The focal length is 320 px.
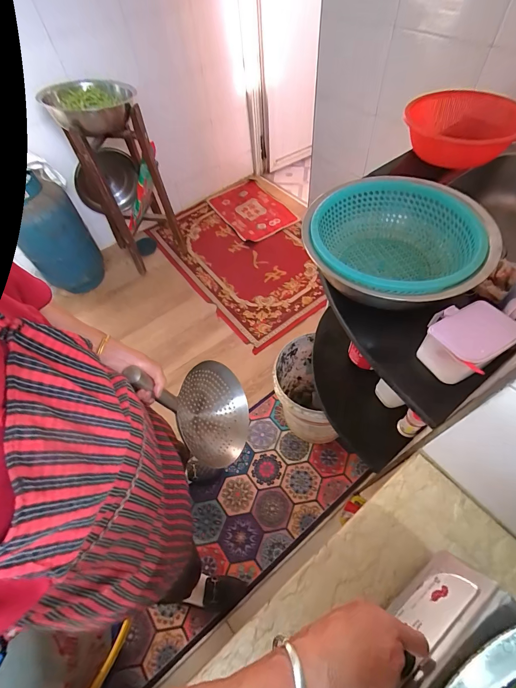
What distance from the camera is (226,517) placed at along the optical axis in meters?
1.120

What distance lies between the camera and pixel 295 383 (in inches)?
51.89

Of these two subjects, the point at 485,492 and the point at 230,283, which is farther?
the point at 230,283

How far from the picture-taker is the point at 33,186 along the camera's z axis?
4.717 feet

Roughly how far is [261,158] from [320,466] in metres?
2.012

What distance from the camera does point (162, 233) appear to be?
6.828 feet

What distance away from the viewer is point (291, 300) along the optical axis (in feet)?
5.417

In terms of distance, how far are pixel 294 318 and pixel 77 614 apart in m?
1.330

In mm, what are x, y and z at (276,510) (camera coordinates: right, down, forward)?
(66, 583, 1114)

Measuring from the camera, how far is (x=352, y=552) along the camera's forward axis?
48.1 cm

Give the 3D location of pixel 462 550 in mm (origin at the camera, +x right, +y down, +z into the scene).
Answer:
(308, 311, 477)

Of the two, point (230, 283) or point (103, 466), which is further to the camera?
point (230, 283)

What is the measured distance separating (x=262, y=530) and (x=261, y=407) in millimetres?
442

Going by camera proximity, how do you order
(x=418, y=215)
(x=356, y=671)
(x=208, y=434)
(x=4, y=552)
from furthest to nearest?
1. (x=208, y=434)
2. (x=418, y=215)
3. (x=356, y=671)
4. (x=4, y=552)

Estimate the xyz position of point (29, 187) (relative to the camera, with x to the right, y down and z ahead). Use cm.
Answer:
(-103.3, -70.8, 143.3)

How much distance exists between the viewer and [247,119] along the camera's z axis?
6.587 feet

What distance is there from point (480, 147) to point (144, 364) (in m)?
0.920

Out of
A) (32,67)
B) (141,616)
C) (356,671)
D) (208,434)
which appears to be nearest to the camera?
(356,671)

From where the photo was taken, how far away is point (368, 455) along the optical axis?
2.872ft

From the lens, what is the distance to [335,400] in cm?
94.8

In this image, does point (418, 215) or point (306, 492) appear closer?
point (418, 215)

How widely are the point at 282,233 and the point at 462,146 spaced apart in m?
1.226

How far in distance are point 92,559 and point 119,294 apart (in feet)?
5.717
